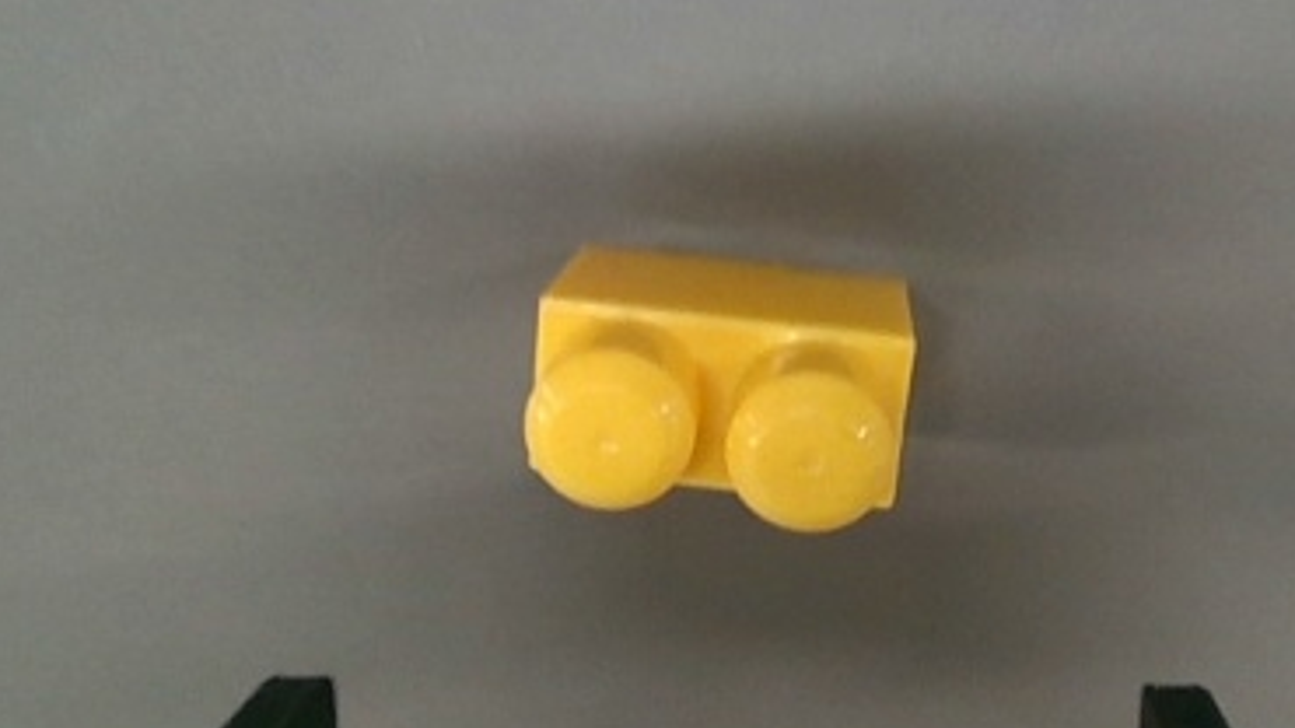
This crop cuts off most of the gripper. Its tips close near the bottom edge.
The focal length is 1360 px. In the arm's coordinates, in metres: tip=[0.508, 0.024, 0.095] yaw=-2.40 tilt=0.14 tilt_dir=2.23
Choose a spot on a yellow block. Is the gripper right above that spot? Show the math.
Yellow block: pixel (726, 386)
Where the gripper would land: (767, 525)
Offset right in the picture ≈ -0.006 m
Offset up in the picture ≈ 0.017 m
Picture right, in the arm's axes = (cos(yaw), sin(yaw)) = (cos(-2.40), sin(-2.40)) = (-0.737, -0.675)
Picture up, in the arm's axes = (-sin(yaw), cos(yaw)) = (0.675, -0.737)
Move = offset right * picture right + offset up * picture up = -0.006 * (-0.737, -0.675) + 0.017 * (0.675, -0.737) = (0.016, -0.008) m
Goal = tip + move = (0.508, 0.024) + (0.016, -0.008) = (0.524, 0.016) m
Distance to move = sqrt(0.016^2 + (-0.008)^2) = 0.018 m
Lined up (within 0.02 m)? 0.018 < 0.02, so yes
